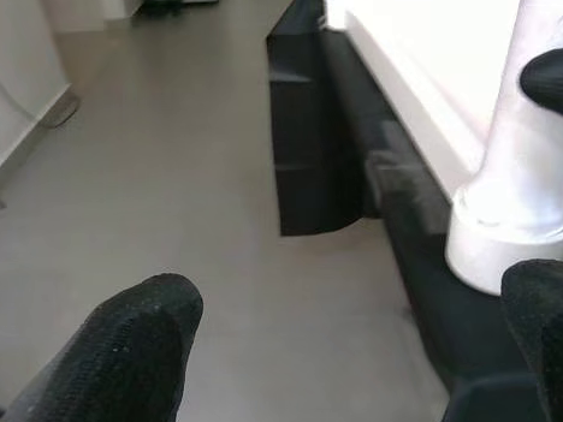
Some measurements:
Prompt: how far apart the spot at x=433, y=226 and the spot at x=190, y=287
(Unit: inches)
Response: Approximately 8.7 inches

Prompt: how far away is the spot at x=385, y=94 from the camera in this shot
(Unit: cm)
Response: Approximately 46.6 centimeters

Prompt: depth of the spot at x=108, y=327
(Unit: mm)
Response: Approximately 77 millimeters

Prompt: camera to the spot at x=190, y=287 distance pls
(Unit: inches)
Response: Approximately 4.0 inches

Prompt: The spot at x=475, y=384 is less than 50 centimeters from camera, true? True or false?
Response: True

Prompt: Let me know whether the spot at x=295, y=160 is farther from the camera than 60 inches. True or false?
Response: False

